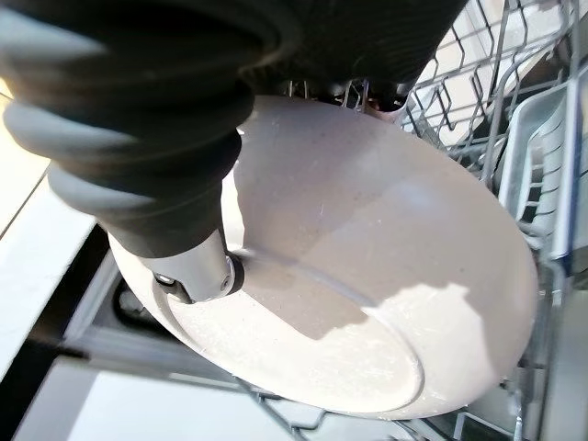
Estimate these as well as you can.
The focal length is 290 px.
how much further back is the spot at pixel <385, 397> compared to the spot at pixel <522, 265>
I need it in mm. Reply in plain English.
The spot at pixel <385, 397> is 38 millimeters farther back.
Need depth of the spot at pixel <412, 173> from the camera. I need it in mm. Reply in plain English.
The camera is 96 millimeters from the spot at pixel <412, 173>.
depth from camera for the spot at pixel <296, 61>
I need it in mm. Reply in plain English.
The depth is 80 millimeters.
